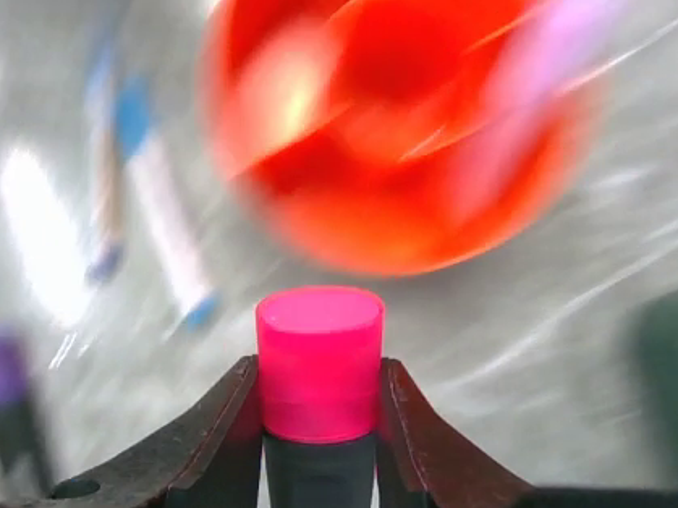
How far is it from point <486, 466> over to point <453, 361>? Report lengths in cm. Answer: 26.8 centimeters
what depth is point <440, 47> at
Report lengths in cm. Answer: 26.1 centimeters
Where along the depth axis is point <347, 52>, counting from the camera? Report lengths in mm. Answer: 257 millimeters
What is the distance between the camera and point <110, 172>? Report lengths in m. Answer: 0.338 meters
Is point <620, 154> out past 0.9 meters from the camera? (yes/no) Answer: No
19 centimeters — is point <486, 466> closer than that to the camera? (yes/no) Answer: Yes
